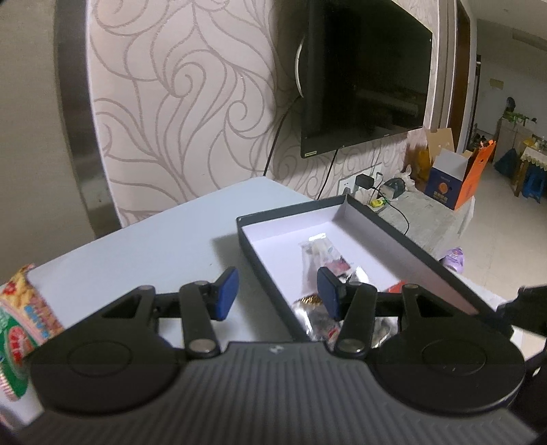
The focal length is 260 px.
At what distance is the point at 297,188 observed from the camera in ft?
2.633

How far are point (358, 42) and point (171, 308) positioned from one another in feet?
2.508

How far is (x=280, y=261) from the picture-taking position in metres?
0.303

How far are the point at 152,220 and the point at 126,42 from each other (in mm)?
332

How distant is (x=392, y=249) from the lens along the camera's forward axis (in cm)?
29.9

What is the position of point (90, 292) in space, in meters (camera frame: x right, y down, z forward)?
(-0.230, 0.100, 0.238)

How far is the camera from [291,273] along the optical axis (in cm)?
28.6

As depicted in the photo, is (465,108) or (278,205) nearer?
(278,205)

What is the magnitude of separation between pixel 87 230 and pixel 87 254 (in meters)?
0.106

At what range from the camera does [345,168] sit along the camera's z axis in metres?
0.939

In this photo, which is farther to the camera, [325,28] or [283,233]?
[325,28]

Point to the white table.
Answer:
[144, 240]

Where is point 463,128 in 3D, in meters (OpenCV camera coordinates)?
(2.335, -1.036, 2.454)

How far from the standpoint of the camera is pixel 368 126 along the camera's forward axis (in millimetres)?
781

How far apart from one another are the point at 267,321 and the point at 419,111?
124.7cm

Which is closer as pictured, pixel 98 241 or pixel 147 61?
pixel 98 241

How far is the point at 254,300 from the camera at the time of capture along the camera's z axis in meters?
0.255

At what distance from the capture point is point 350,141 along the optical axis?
2.454 feet
